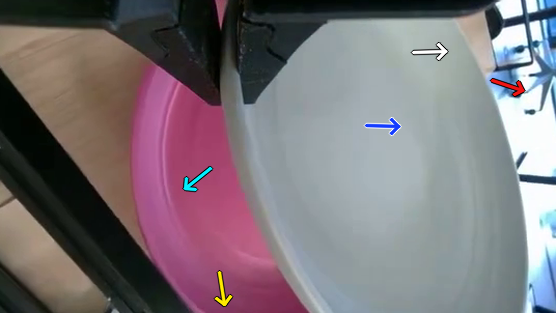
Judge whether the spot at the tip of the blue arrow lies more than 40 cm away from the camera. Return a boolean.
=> False
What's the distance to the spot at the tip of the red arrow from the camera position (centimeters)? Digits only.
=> 285.1
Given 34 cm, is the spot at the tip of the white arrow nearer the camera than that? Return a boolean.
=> True
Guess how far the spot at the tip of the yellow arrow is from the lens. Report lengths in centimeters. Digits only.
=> 16.9
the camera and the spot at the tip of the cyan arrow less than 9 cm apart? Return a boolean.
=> False
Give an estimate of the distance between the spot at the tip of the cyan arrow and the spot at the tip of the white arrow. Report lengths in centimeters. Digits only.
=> 15.7
